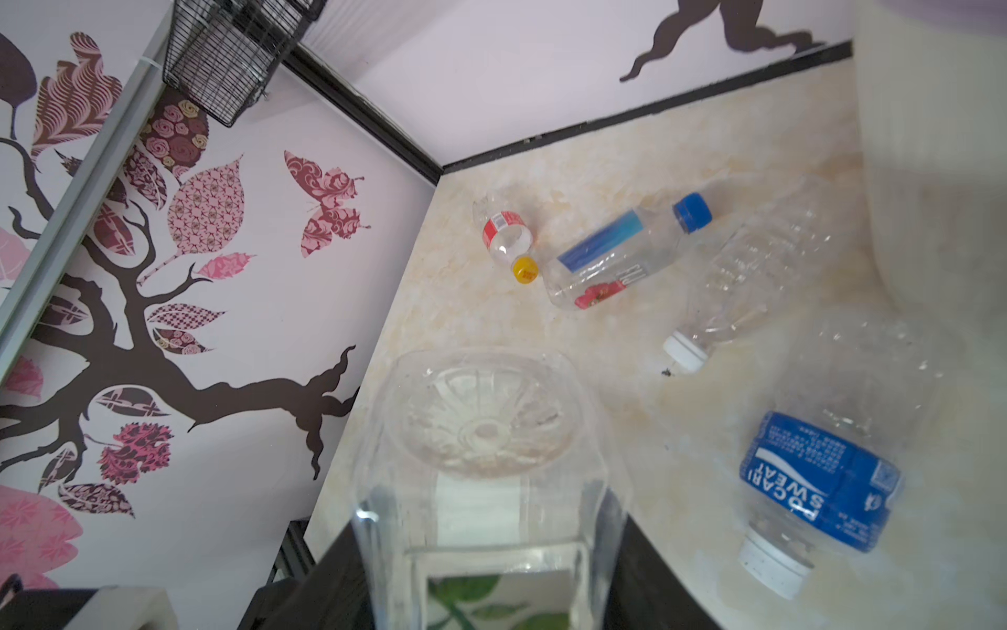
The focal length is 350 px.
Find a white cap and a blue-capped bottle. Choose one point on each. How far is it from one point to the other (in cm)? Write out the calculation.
White cap: at (778, 569), depth ≈ 20.2 cm
Blue-capped bottle: at (634, 245), depth ≈ 36.4 cm
Gap across the image ≈ 19.9 cm
Depth gap = 36.4 - 20.2 = 16.2 cm
Total distance = √(gap across the image² + depth gap²) = √(19.9² + 16.2²) = 25.7 cm
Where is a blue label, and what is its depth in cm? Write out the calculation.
Pixel: (813, 471)
Edge pixels: (801, 517), (841, 438)
Apparent size = √((841 - 801)² + (517 - 438)²) = 89 px
True size ≈ 4.5 cm
Depth = focal length · true size / apparent size = 350 · 4.5 / 89 = 17.7 cm
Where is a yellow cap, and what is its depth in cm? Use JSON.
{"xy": [526, 270], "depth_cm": 43.6}
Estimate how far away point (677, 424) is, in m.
0.300
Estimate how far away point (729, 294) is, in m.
0.308
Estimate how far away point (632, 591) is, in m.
0.067
